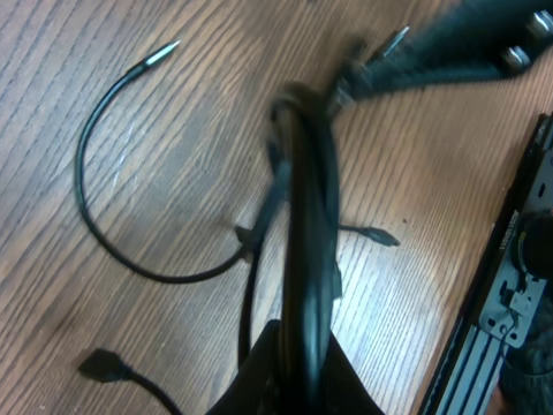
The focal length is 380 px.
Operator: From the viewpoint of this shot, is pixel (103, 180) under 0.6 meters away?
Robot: yes
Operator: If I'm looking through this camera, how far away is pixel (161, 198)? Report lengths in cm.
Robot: 27.4 centimeters
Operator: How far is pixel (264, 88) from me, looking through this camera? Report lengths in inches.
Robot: 11.7 inches
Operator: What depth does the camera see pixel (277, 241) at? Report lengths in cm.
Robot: 30.2 centimeters
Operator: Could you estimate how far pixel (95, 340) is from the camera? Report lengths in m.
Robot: 0.261 meters
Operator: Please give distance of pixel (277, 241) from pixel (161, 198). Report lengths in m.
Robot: 0.093 meters
